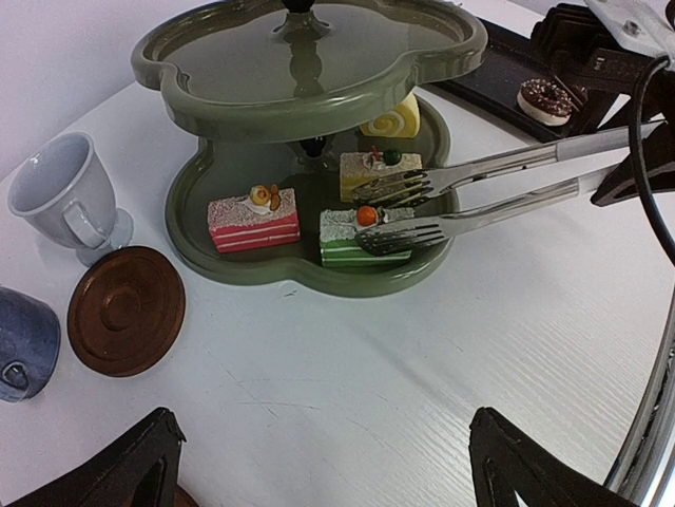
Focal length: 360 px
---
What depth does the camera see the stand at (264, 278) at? Roughly 0.259 metres from the viewpoint.
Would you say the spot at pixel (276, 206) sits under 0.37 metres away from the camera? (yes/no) Yes.
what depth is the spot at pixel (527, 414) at Somewhere near 0.200 metres.
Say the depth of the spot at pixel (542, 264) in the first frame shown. Roughly 0.260 metres.
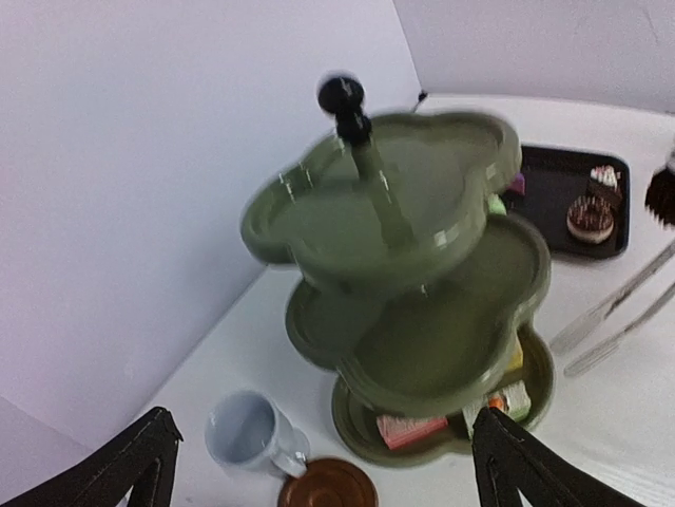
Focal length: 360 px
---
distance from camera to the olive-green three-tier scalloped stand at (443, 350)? I'd estimate 0.258 metres.
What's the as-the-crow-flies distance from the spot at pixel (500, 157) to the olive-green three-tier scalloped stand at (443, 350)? 0.148 metres
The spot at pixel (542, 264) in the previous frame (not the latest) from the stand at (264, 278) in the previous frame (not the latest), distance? Looks like 0.224 metres.
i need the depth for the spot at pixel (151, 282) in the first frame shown Roughly 0.257 metres.
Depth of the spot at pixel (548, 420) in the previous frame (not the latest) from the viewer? Approximately 0.195 metres.
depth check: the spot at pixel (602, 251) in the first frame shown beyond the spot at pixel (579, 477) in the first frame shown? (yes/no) Yes.
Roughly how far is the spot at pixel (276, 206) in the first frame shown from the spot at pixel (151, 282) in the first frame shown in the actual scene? It comes to 0.116 metres.
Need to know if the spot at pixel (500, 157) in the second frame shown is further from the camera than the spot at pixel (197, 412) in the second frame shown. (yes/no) No.
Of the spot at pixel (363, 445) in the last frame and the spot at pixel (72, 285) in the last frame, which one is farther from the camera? That would be the spot at pixel (72, 285) in the last frame.
